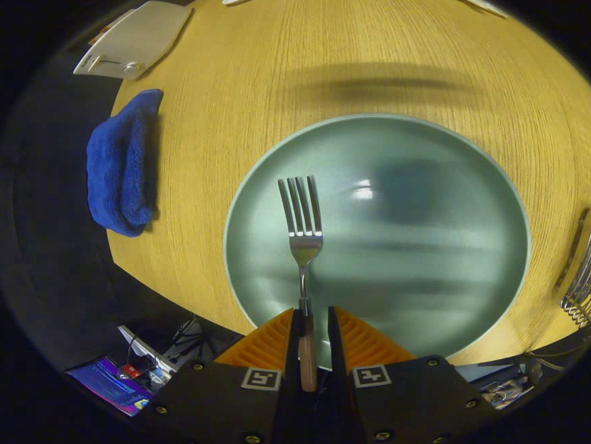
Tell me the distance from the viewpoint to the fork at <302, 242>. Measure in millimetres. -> ~156 millimetres.
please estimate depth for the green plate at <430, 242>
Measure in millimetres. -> ~124 millimetres.
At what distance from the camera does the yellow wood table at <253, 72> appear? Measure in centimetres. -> ~14.8 centimetres.
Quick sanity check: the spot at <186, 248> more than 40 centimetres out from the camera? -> No.
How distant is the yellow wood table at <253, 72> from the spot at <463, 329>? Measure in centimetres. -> ~28.7 centimetres.
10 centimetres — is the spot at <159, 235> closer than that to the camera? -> No.
